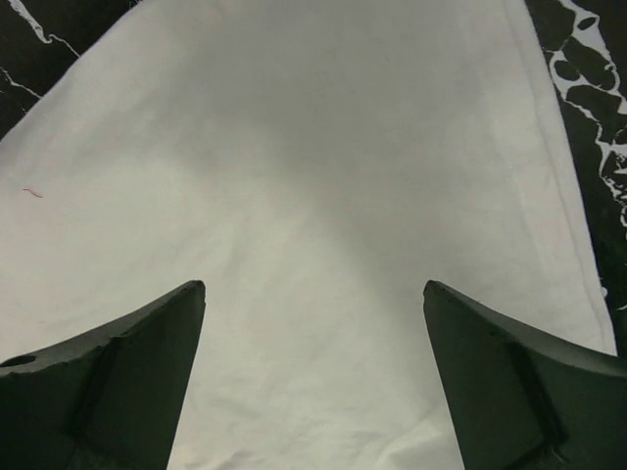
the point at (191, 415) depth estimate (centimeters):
36.5
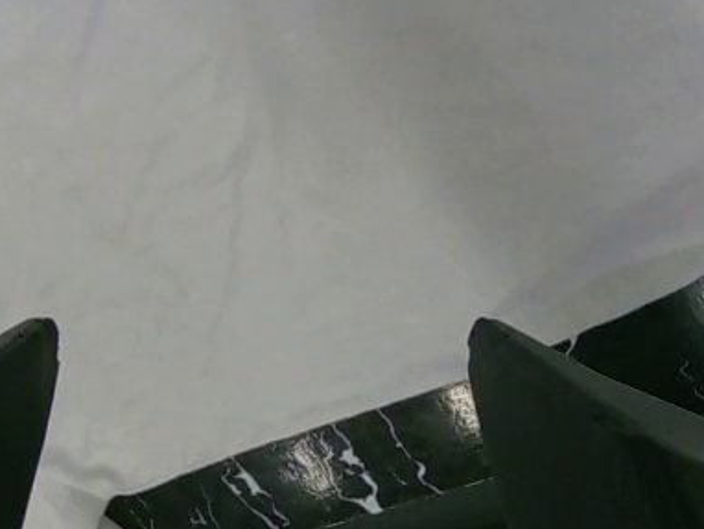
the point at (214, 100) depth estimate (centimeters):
31.5
